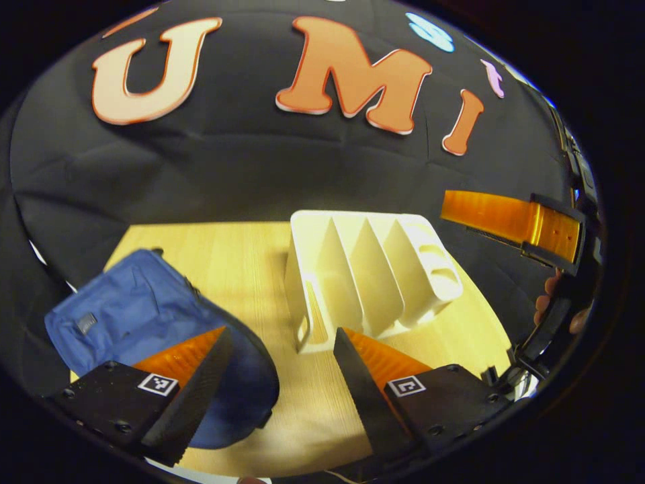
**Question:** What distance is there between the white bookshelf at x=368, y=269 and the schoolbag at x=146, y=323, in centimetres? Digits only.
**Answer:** 42.2

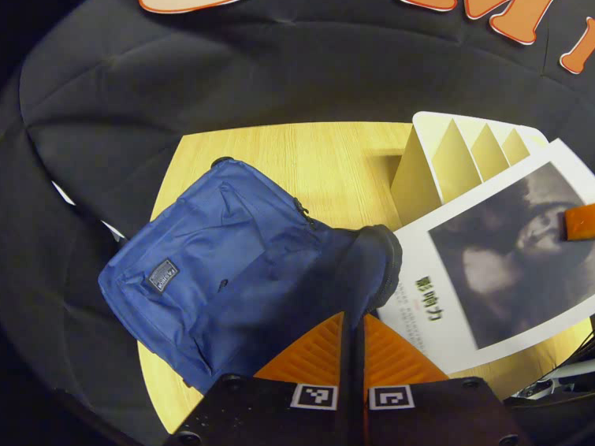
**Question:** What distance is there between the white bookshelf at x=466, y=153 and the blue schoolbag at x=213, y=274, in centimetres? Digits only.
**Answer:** 42.9

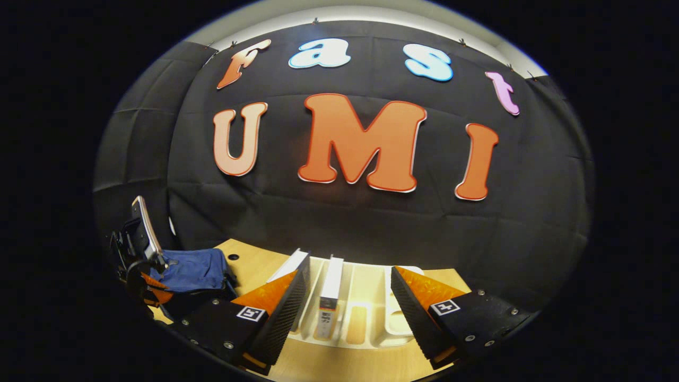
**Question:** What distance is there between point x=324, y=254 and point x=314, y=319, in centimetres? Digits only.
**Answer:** 30.1

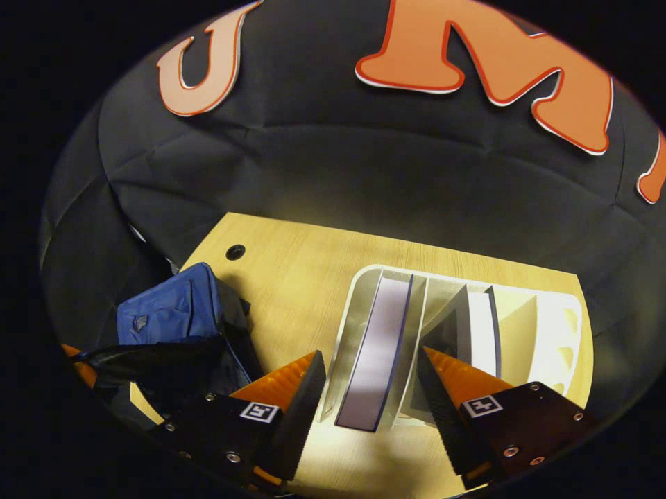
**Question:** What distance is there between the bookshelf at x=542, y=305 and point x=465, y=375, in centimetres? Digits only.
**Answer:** 22.2

